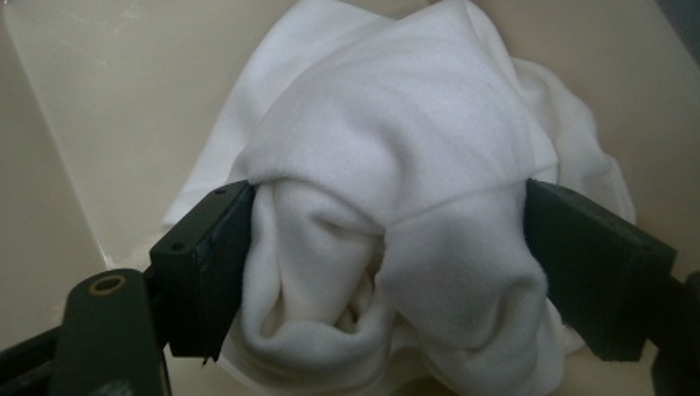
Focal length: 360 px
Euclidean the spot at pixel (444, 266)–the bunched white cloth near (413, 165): 2.2 centimeters
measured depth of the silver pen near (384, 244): no silver pen in view
